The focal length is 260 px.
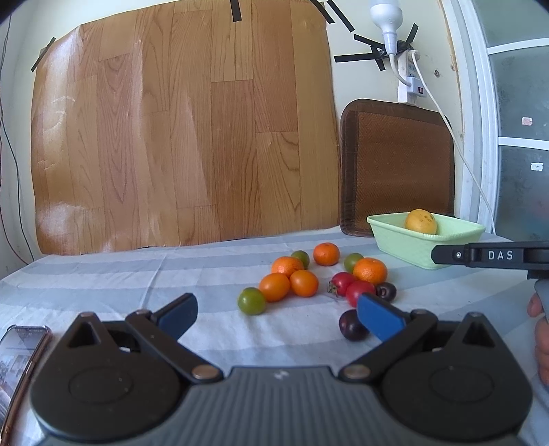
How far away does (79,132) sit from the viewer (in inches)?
16.10

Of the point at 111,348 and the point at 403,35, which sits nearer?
the point at 111,348

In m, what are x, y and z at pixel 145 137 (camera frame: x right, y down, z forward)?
(-0.283, -0.207, 0.454)

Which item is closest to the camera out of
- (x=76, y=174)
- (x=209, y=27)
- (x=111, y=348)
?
(x=111, y=348)

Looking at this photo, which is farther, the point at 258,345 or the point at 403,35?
the point at 403,35

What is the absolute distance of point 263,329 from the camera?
0.223 meters

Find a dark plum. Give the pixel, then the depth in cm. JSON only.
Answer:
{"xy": [352, 326], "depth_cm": 19.4}

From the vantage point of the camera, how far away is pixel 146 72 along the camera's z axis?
0.407 metres

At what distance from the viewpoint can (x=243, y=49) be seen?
1.433 feet

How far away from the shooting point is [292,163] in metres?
0.529

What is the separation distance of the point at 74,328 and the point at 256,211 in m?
0.486

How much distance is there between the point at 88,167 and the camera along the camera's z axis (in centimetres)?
44.1

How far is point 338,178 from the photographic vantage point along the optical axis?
0.554 meters

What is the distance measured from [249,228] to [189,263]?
18.8cm

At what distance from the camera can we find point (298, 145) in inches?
20.46

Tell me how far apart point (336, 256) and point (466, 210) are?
58.0cm

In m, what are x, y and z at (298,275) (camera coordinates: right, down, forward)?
(0.019, 0.043, 0.275)

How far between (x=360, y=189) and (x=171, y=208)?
41.8 cm
